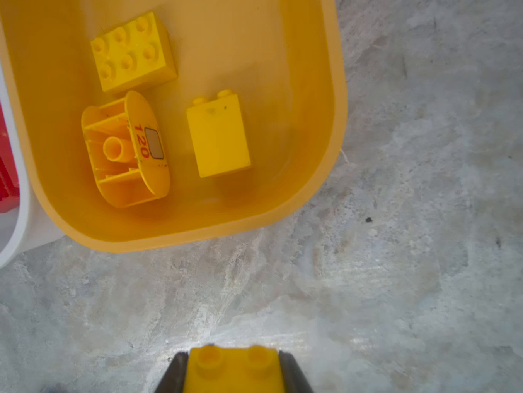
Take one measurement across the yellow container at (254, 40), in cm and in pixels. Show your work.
Physical size: about 16.4 cm
Edge pixels: (15, 119), (345, 119)
Apparent size = 345 - 15 = 330 px
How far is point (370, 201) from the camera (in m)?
0.175
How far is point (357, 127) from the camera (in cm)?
17.2
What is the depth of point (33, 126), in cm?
14.0
